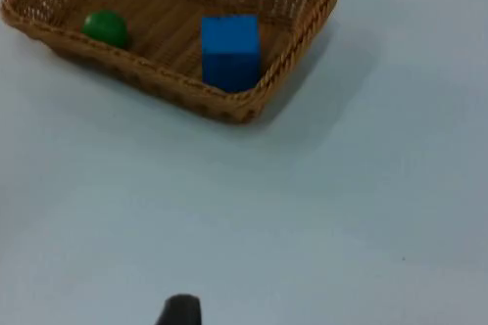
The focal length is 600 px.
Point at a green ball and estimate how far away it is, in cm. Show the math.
Location: (105, 26)
Opposite edges: (85, 19), (127, 34)
Size in pixels = √((127 - 85)² + (34 - 19)²) = 45 px
Actual size ≈ 4.2 cm
Depth = focal length · actual size / size in pixels = 600 · 4.2 / 45 = 56.0 cm
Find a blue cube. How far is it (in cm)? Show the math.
Location: (230, 52)
Opposite edges: (202, 54), (260, 53)
Size in pixels = √((260 - 202)² + (54 - 53)²) = 58 px
Actual size ≈ 4.9 cm
Depth = focal length · actual size / size in pixels = 600 · 4.9 / 58 = 50.7 cm
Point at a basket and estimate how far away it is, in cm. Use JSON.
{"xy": [233, 106], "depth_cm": 47.6}
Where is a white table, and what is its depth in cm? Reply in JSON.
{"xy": [359, 218], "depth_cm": 46.5}
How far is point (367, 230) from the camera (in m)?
0.457
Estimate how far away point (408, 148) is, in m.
0.509
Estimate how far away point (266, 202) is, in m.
0.480
